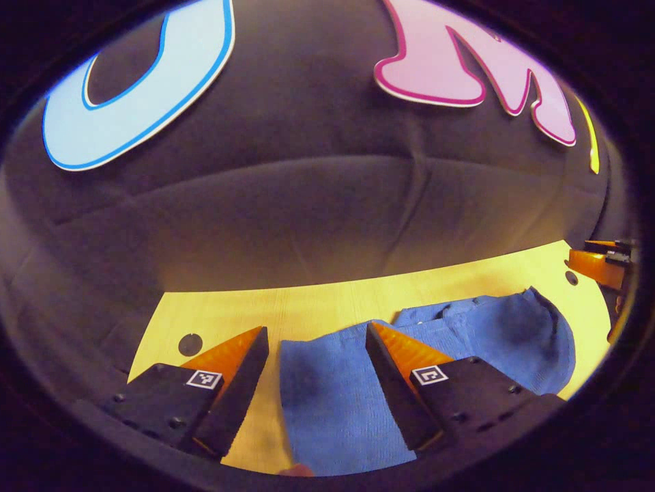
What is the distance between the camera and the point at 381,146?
0.16 meters

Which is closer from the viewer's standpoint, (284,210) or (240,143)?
(240,143)

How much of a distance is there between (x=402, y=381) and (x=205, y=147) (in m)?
0.22

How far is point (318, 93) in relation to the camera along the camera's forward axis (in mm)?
124

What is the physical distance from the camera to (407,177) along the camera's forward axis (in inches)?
7.43

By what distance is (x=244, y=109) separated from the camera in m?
0.13

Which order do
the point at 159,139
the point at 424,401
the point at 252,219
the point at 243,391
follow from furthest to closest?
the point at 252,219 → the point at 159,139 → the point at 243,391 → the point at 424,401

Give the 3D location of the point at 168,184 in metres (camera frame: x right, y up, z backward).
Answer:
(-0.155, 0.070, -0.165)

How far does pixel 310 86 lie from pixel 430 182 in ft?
0.48

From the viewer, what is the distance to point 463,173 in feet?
0.61

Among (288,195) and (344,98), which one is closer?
(344,98)

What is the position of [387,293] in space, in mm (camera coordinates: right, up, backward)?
(94, -83, -325)

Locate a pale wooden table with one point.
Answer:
(312, 304)

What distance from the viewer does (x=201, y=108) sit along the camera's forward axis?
0.12 m

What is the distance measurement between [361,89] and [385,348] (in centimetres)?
19.7

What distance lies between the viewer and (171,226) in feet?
0.68

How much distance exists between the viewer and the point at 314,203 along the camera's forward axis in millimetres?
206

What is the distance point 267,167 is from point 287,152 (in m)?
0.02

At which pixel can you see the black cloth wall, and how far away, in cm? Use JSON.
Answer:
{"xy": [298, 205], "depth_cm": 20.5}
